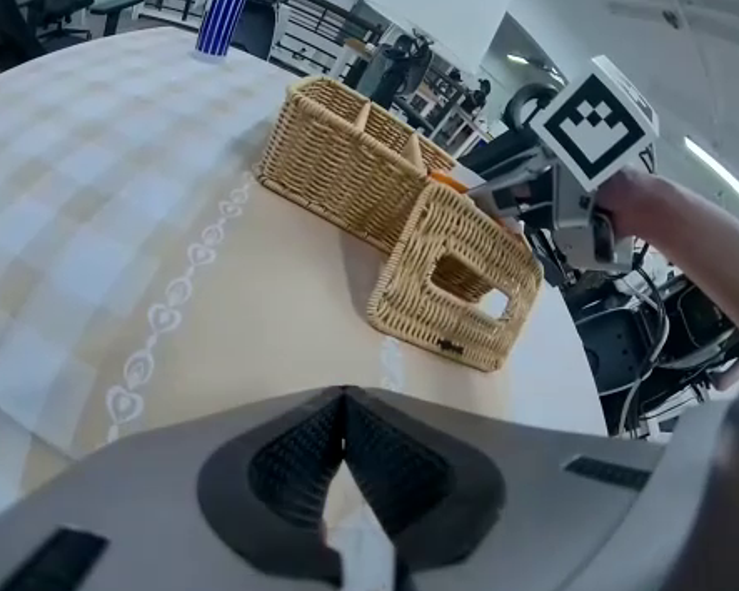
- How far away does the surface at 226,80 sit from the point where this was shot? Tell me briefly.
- Approximately 26.2 centimetres.
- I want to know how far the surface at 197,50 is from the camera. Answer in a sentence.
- The camera is 25.4 centimetres from the surface at 197,50.
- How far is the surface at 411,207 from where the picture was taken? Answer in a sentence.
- Its depth is about 21.5 centimetres.
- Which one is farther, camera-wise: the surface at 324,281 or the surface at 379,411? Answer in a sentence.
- The more distant is the surface at 324,281.
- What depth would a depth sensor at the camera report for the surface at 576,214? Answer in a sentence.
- It's 16.3 centimetres away.
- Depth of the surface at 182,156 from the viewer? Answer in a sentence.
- It's 16.6 centimetres away.
